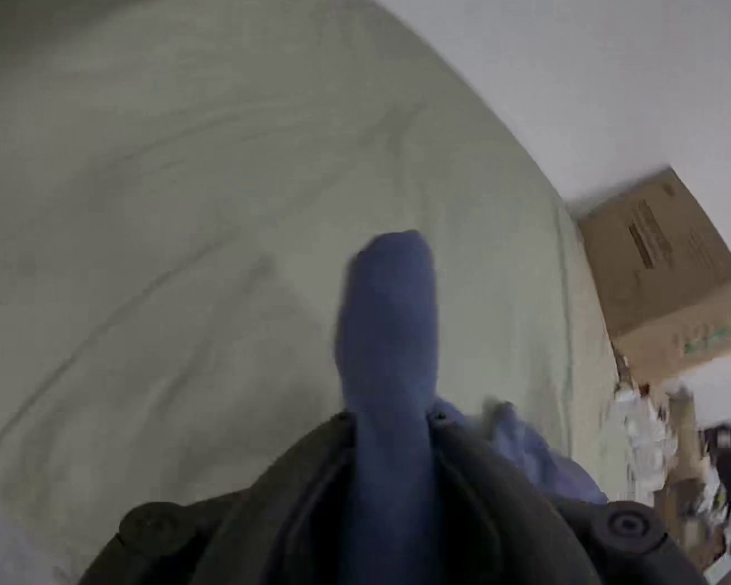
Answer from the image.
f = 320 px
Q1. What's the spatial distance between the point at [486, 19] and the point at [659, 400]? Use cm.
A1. Roughly 171.6 centimeters

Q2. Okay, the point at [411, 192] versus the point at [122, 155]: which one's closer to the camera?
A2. The point at [122, 155]

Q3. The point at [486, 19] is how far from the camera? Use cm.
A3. Roughly 67.0 centimeters

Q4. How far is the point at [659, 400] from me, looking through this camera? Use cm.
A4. Roughly 99.2 centimeters

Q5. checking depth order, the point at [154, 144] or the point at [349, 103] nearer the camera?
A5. The point at [154, 144]

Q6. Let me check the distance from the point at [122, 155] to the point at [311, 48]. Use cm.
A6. Roughly 32.9 centimeters

